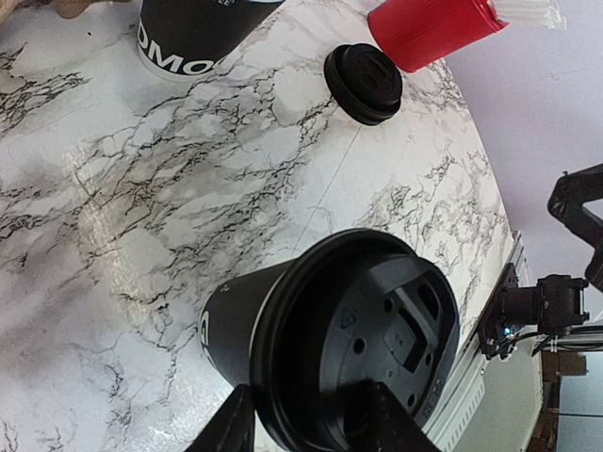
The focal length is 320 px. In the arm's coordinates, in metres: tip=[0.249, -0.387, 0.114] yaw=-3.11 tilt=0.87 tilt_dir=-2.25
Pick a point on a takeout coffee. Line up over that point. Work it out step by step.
Takeout coffee: pixel (330, 348)
Going straight down, the gripper lands at: (310, 397)
Error right in the image ≈ -0.006 m (as if seen from straight overhead; perspective puts the point's pixel right of the landing spot)
Error up in the image ≈ 0.019 m
Image right, in the arm's axes = (cos(yaw), sin(yaw)) = (cos(-3.11), sin(-3.11)) = (-1.000, -0.032)
Image up, in the arm's axes = (-sin(yaw), cos(yaw)) = (0.032, -1.000)
Move = error right × image right + error up × image up = -0.006 × (-1.000, -0.032) + 0.019 × (0.032, -1.000) = (0.007, -0.019) m
New position = tip + move = (0.249, -0.387) + (0.007, -0.019) = (0.256, -0.406) m
Length of the move = √(0.007² + (-0.019)²) = 0.02025 m
Already lined up (within 0.02 m)? 0.02025 ≥ 0.02, so no
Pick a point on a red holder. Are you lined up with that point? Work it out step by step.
Red holder: pixel (433, 28)
Going straight down, the gripper lands at: (310, 397)
Error right in the image ≈ 0.209 m
Error up in the image ≈ 0.320 m
Image right, in the arm's axes = (cos(yaw), sin(yaw)) = (cos(-3.11), sin(-3.11)) = (-1.000, -0.032)
Image up, in the arm's axes = (-sin(yaw), cos(yaw)) = (0.032, -1.000)
Move = error right × image right + error up × image up = 0.209 × (-1.000, -0.032) + 0.320 × (0.032, -1.000) = (-0.199, -0.327) m
New position = tip + move = (0.249, -0.387) + (-0.199, -0.327) = (0.050, -0.714) m
Length of the move = √((-0.199)² + (-0.327)²) = 0.383 m
Lined up (within 0.02 m)? 0.383 ≥ 0.02, so no
